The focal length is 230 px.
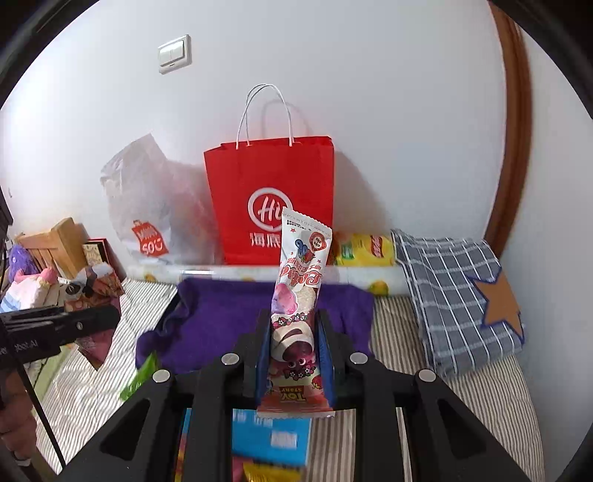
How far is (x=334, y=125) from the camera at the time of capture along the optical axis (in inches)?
15.67

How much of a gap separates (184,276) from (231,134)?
31.8 cm

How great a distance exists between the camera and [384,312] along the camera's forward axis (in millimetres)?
393

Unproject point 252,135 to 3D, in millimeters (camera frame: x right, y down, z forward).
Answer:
(-84, -257, 424)

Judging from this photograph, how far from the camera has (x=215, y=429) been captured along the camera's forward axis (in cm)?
4.3

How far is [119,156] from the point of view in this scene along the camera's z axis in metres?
0.30

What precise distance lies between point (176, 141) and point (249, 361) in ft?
1.79

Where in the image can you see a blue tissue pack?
(271, 438)

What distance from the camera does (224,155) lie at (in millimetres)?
352

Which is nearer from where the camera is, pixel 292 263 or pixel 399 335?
pixel 292 263

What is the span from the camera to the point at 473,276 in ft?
1.21

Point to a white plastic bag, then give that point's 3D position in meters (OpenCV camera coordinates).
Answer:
(148, 208), at (-0.287, -0.099, 0.381)

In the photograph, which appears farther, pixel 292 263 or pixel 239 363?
pixel 292 263

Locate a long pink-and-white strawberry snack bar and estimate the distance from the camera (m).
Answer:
(298, 293), 0.118 m

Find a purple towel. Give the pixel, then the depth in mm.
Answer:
(222, 315), 392 mm

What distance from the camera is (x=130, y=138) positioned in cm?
43.0

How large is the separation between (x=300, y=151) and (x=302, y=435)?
375 millimetres

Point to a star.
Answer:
(501, 302)

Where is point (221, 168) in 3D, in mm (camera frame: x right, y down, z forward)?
(-127, -158, 368)

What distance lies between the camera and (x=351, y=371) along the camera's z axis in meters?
0.07

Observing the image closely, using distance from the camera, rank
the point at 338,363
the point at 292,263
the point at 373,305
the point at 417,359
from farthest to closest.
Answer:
the point at 373,305
the point at 417,359
the point at 292,263
the point at 338,363

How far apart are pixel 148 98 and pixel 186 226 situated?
0.36 meters
